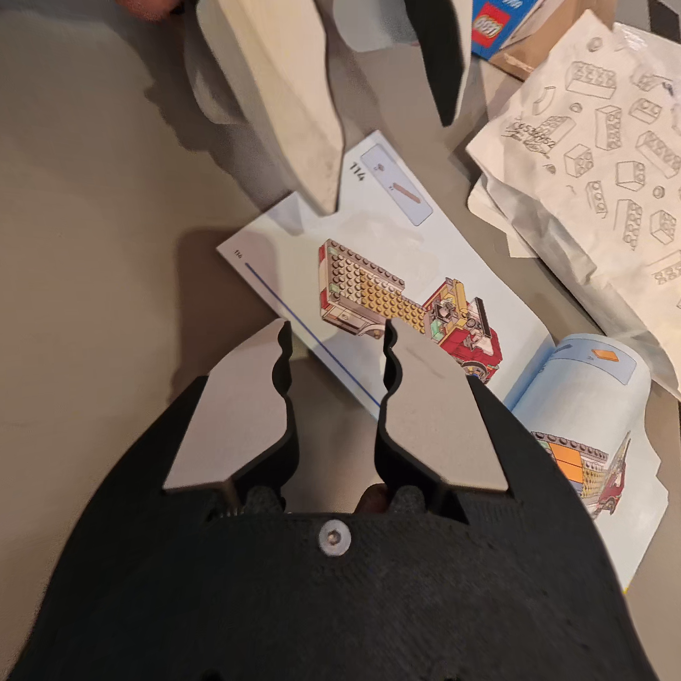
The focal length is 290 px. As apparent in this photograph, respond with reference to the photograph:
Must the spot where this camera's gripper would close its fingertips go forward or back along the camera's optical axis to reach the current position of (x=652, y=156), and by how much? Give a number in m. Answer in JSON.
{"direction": "forward", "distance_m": 0.030}

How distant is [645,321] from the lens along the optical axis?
7.33 inches

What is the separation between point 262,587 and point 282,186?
0.570 ft

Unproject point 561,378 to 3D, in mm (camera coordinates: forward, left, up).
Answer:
(164, -127, -22)

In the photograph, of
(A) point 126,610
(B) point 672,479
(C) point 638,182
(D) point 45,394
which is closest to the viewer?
(A) point 126,610

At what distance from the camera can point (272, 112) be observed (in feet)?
0.245

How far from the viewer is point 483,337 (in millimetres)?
184

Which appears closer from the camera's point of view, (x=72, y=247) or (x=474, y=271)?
(x=72, y=247)

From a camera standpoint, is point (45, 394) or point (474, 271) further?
point (474, 271)

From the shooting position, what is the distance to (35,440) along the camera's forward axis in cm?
12.1

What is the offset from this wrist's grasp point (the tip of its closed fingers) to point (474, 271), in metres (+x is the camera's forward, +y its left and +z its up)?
(0.045, -0.090, 0.037)

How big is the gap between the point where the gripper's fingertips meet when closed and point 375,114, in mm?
145

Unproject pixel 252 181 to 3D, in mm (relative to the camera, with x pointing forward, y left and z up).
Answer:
(158, 49, 88)

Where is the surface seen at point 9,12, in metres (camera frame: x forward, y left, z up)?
(0.133, 0.154, 0.153)

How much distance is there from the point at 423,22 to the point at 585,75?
14.6 centimetres

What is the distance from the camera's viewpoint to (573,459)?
146 millimetres

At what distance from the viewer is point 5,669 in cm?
11.2

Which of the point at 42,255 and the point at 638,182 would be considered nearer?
the point at 42,255

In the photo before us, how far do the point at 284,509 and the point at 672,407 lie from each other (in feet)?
1.042

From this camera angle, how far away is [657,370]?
8.31 inches

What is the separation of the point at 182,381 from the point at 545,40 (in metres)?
0.366

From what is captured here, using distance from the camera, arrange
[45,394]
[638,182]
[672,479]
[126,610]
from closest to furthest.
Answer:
1. [126,610]
2. [45,394]
3. [638,182]
4. [672,479]

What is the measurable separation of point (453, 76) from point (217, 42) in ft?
0.312

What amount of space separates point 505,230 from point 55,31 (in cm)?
27.4

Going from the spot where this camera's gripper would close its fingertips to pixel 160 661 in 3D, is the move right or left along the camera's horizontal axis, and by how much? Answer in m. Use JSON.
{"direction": "left", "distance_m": 0.023}

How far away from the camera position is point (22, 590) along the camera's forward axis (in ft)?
0.379

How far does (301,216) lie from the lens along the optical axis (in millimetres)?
162
